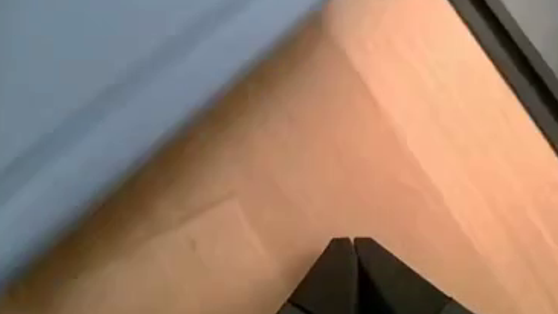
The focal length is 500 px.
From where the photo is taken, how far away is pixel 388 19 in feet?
0.448

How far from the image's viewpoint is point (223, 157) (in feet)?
0.372

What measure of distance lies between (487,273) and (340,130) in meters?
0.051

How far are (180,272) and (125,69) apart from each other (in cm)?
4.7

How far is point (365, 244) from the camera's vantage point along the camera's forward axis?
3.98 inches

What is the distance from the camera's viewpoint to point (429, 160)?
0.125 m

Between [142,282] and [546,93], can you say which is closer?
[142,282]

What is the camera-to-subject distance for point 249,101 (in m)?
0.119

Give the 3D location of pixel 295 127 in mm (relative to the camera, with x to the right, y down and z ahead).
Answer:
(4, -7, 120)

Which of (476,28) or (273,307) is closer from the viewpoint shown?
(273,307)

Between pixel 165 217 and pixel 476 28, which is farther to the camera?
pixel 476 28

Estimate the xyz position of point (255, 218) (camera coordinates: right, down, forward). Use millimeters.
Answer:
(-5, 14, 110)

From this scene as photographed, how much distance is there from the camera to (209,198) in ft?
0.359

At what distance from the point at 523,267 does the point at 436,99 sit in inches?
1.92

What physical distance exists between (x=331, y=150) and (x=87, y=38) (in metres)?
0.062

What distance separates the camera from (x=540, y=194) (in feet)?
0.425

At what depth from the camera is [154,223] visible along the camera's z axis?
0.105 meters

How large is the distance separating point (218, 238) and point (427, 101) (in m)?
0.066

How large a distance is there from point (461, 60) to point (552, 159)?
3.8cm

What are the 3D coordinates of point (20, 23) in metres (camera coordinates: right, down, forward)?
(-0.057, -0.030, 0.112)

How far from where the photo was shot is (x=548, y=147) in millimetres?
136
